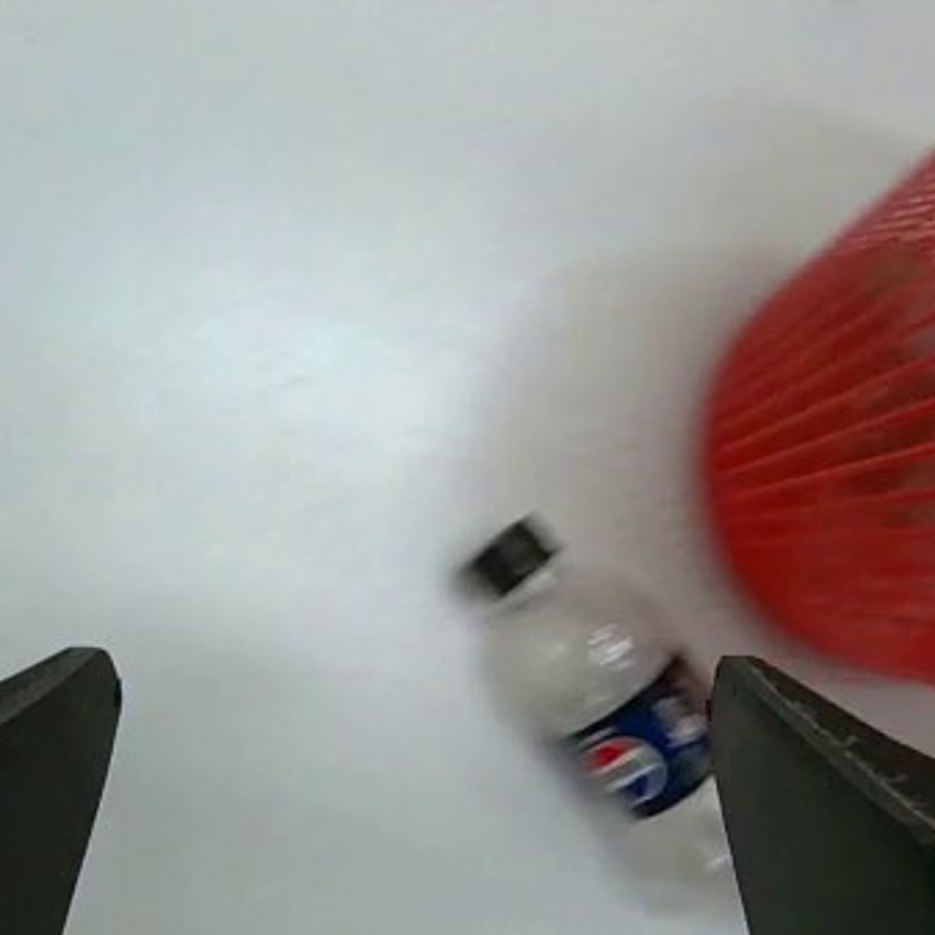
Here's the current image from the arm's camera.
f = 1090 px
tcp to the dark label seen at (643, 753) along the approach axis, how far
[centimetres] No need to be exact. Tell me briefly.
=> The approach-axis offset between the TCP and the dark label seen at (643, 753) is 10 centimetres.
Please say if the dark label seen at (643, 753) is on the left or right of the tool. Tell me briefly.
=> Relative to my fingers, the dark label seen at (643, 753) is on my right.
